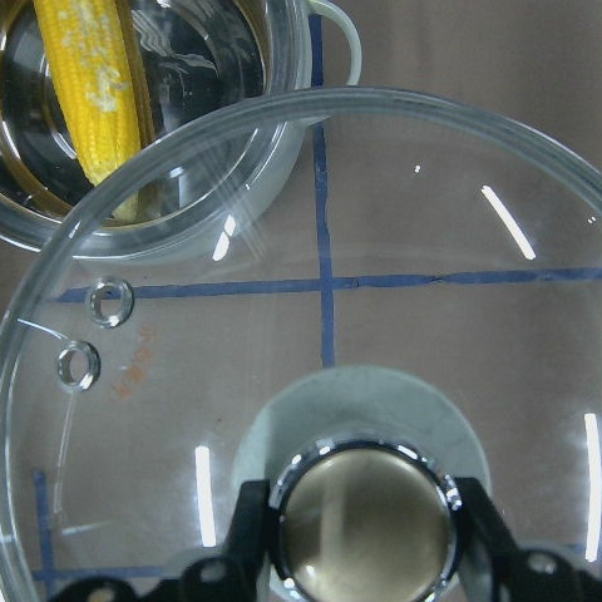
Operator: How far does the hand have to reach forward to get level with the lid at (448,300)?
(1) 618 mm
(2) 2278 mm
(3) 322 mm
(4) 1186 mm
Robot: 3
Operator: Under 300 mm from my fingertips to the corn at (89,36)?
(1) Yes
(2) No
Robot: 2
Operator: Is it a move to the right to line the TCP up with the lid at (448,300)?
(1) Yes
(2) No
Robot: 1
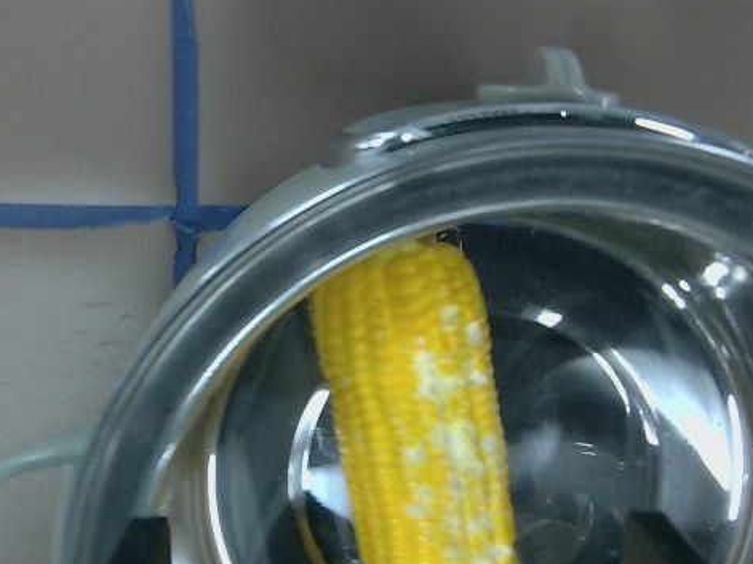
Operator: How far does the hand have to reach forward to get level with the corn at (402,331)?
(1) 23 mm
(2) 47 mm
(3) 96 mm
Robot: 2
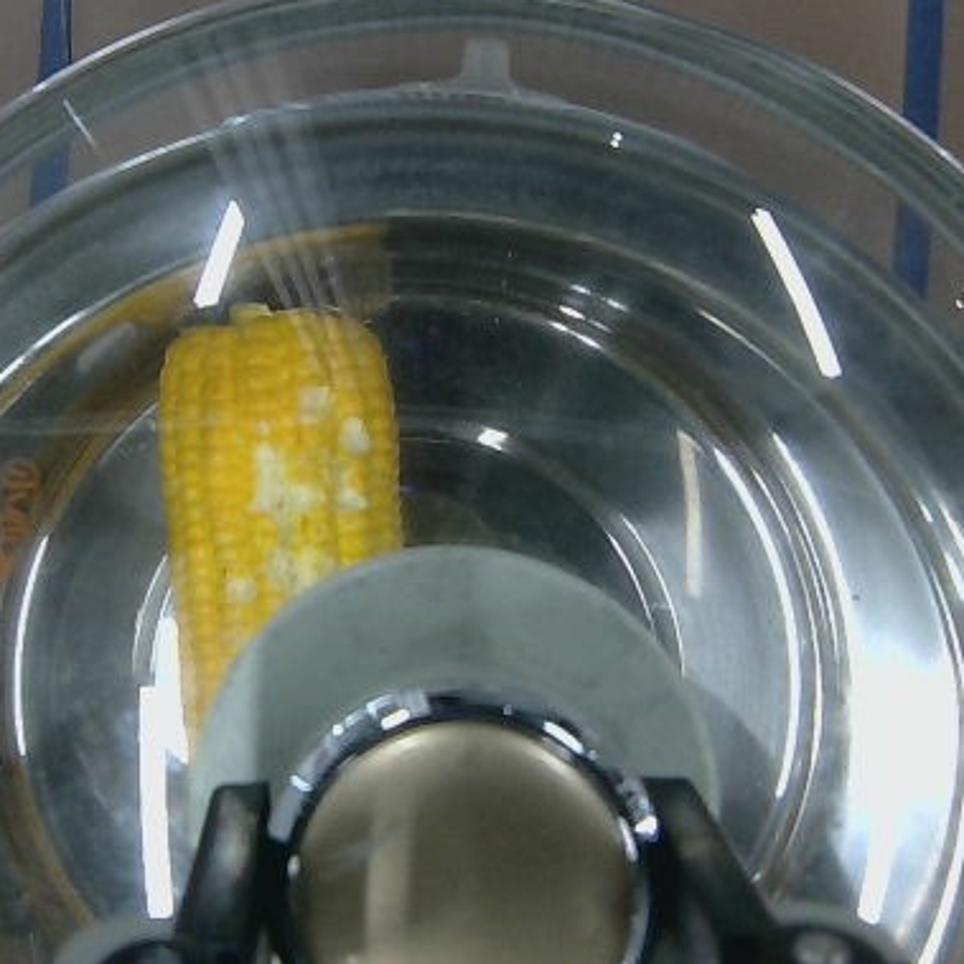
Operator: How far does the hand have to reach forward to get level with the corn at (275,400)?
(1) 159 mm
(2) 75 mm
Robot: 2
